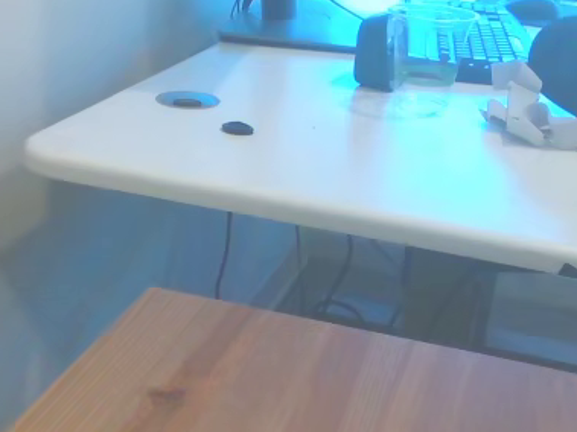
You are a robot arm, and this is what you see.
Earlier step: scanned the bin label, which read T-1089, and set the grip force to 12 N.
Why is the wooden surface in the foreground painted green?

It isn't green; it's brown.

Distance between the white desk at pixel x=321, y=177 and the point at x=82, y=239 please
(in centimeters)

approx. 44.3 centimetres

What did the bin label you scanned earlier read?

T-1089

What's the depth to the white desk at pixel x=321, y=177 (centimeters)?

approx. 83.6 centimetres

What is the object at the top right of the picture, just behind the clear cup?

It is a computer keyboard.

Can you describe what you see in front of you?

I see a white desk with a clear cup, a keyboard, a small dark round object and a crumpled pale item on it, with a wooden surface in the foreground and cables hanging below the desk.

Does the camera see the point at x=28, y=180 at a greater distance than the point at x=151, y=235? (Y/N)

N

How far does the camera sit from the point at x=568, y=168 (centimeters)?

approx. 90.0 centimetres

